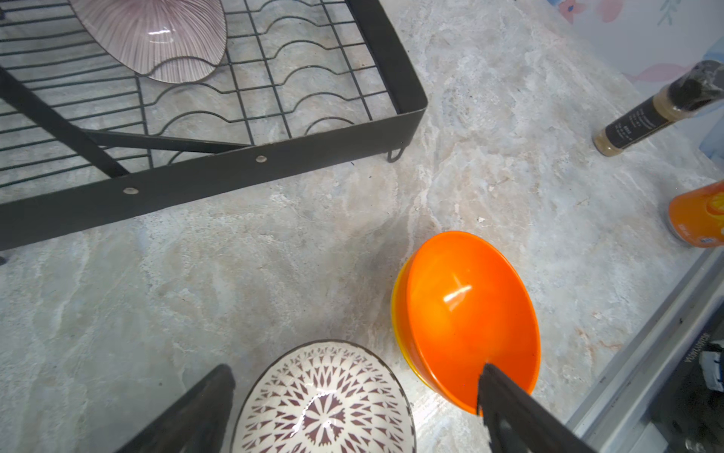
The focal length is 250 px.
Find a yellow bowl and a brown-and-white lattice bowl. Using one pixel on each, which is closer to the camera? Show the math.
Yellow bowl: at (394, 314), depth ≈ 18.3 cm
Brown-and-white lattice bowl: at (325, 401), depth ≈ 20.4 cm
Depths: 18.3 < 20.4
Closer: yellow bowl
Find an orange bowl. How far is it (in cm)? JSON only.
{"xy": [466, 314], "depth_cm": 21.7}
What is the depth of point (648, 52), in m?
0.410
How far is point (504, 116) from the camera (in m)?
0.341
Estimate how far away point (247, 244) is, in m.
0.244
